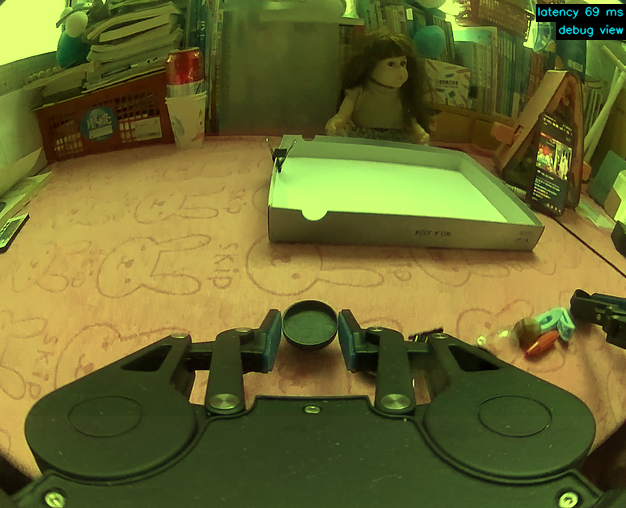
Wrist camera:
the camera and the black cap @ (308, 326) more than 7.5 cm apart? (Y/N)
Y.
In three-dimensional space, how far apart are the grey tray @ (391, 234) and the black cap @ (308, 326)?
About 12.5 cm.
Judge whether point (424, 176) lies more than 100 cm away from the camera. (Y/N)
N.
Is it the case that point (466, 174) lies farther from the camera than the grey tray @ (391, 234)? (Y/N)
Y.
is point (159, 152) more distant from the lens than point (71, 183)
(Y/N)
Y.
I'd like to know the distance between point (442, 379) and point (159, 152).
About 54.1 cm.
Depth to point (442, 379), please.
About 7.1 cm.
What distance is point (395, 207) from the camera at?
About 32.2 cm.
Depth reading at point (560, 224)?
About 34.1 cm.
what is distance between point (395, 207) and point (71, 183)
About 50.8 cm.
